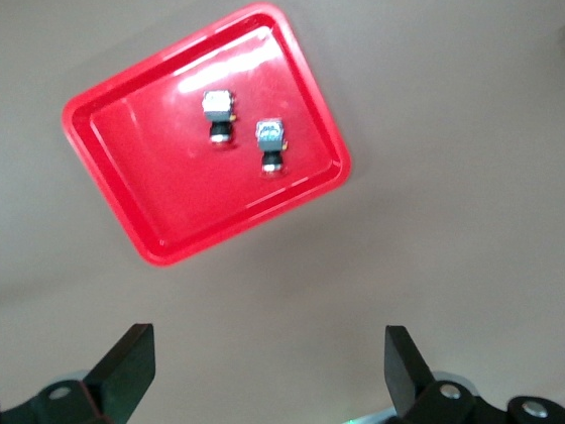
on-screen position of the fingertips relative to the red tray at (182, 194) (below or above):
below
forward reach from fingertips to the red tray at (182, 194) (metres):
0.409
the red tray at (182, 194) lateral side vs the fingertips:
left
